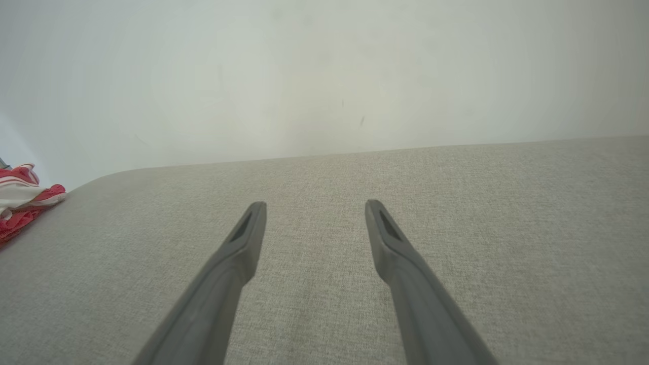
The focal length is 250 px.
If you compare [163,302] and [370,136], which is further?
[370,136]

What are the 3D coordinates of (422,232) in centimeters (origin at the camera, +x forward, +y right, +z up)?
(18.4, 7.2, -2.2)

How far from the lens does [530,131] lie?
411 mm

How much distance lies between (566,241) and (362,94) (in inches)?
14.85

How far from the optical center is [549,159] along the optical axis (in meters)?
0.24

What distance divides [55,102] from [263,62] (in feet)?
2.19

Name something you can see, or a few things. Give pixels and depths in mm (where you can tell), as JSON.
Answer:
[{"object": "garment", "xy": [20, 194]}, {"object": "pale wall", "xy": [324, 76], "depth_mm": 447}]

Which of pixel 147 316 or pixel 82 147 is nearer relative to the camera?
pixel 147 316

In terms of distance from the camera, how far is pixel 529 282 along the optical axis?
139 mm

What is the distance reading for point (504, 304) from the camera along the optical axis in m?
0.13

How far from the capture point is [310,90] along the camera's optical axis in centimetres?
46.6

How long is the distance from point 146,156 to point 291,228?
66.1cm

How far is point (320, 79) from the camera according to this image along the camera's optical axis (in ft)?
1.48

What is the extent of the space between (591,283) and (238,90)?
1.845 ft

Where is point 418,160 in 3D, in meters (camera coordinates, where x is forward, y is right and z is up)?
(0.296, 0.110, 0.050)

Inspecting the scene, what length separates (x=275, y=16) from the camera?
0.41m

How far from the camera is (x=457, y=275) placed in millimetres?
151

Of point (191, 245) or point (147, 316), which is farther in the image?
point (191, 245)
